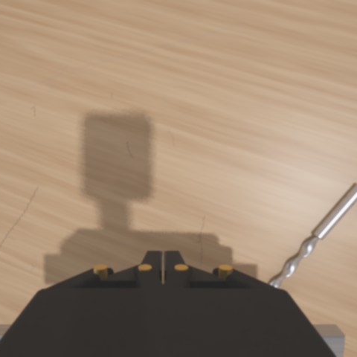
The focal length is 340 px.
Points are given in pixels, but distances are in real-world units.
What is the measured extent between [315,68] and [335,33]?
0.056 ft

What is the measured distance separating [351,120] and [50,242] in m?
0.155

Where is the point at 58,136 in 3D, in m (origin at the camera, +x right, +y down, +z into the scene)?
(-0.061, -0.021, 0.169)

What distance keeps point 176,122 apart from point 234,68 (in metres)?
0.036

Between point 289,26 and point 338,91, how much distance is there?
0.037 meters

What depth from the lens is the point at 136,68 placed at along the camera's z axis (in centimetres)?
16.3

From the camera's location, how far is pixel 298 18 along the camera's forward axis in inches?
6.00

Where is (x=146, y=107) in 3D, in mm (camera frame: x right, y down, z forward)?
(-16, -34, 163)

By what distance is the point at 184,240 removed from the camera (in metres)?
0.161

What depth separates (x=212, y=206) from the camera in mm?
159

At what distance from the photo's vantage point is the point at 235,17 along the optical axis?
0.156 meters

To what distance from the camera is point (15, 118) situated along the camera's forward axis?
0.172 meters

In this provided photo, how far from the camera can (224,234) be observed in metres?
0.159

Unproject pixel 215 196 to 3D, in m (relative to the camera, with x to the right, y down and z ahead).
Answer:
(0.017, 0.008, 0.159)

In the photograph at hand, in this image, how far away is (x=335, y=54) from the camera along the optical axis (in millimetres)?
151

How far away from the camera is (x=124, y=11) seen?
0.163 meters
